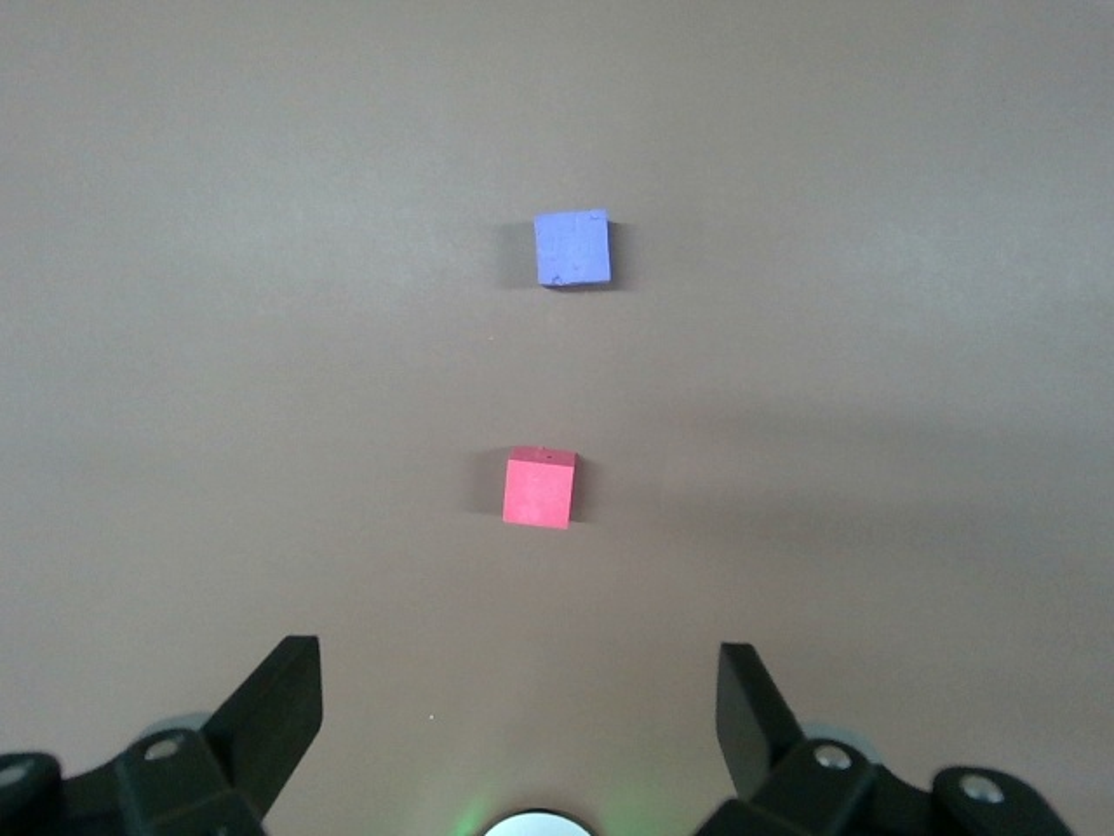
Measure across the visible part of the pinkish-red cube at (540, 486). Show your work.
Physical size ≈ 6.0 cm
Edge pixels: (505, 483), (571, 490)
Size in the image = sqrt((571 - 505)^2 + (490 - 483)^2) = 66 px
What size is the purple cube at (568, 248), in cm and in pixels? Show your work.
Physical size ≈ 6.1 cm
Edge pixels: (536, 251), (607, 245)
Size in the image = sqrt((607 - 536)^2 + (251 - 245)^2) = 71 px
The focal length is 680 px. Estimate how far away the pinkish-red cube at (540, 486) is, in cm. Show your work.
Distance from the camera = focal length * physical size / size in the image = 680 * 6.0 / 66 = 61.8 cm
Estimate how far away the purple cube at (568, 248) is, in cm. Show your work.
Distance from the camera = focal length * physical size / size in the image = 680 * 6.1 / 71 = 58.4 cm
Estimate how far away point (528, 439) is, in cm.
66.2
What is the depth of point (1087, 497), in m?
0.651
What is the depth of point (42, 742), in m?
0.737
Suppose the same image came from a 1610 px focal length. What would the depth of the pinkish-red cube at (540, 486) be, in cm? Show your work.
Distance from the camera = focal length * physical size / size in the image = 1610 * 6.0 / 66 = 146.4 cm
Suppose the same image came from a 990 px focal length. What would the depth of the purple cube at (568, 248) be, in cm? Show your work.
Distance from the camera = focal length * physical size / size in the image = 990 * 6.1 / 71 = 85.1 cm
